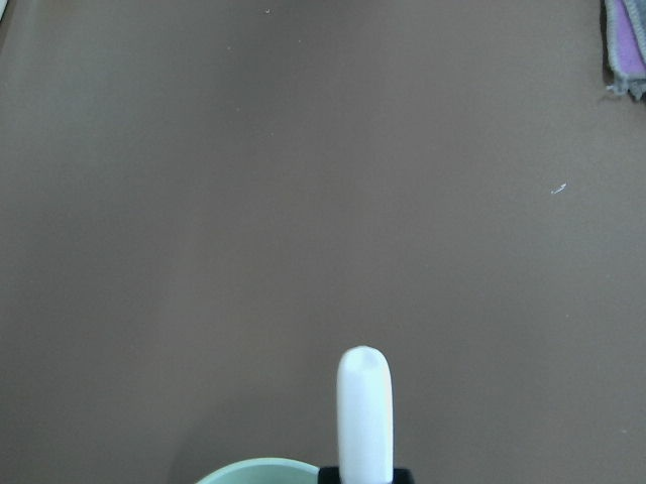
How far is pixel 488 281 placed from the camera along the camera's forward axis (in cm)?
29.2

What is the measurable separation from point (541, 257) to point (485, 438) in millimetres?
114

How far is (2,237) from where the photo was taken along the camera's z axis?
1.227ft

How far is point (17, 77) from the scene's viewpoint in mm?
423

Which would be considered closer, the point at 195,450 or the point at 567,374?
the point at 567,374

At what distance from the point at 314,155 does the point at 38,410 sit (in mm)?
265

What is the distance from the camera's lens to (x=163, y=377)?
315mm

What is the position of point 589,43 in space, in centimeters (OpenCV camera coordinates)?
(18.5, -13.7, 32.3)

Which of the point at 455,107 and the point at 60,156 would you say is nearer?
the point at 455,107

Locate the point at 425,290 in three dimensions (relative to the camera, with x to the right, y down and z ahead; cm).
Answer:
(6.4, 3.2, 29.7)

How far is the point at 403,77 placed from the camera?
1.128 feet

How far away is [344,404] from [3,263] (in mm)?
354

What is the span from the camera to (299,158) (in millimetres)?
342

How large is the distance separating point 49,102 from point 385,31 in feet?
0.960

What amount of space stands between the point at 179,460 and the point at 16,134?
0.309 m

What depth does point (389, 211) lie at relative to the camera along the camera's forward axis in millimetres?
317

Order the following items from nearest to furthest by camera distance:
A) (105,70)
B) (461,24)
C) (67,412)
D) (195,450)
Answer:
(195,450), (67,412), (461,24), (105,70)

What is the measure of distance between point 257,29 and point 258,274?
0.676 ft

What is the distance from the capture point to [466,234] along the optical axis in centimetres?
30.3

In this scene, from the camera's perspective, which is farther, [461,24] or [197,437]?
[461,24]

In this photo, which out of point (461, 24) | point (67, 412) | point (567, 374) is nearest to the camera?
point (567, 374)

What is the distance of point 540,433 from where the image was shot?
0.263 meters

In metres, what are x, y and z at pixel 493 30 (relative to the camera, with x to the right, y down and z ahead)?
(0.123, -0.153, 0.341)
